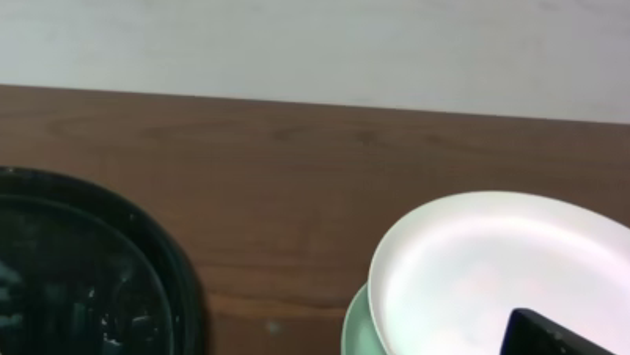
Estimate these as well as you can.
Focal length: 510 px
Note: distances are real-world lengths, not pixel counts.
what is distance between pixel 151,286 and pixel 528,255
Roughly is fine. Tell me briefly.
Approximately 240 millimeters.

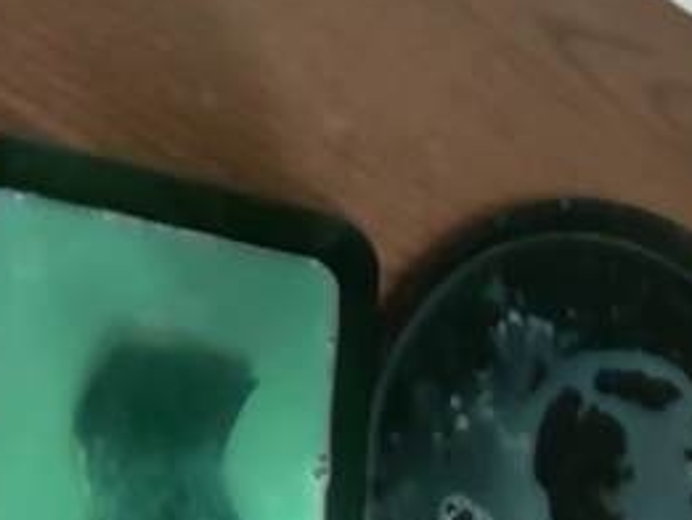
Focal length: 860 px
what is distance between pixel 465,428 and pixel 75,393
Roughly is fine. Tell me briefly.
Approximately 185 millimeters.

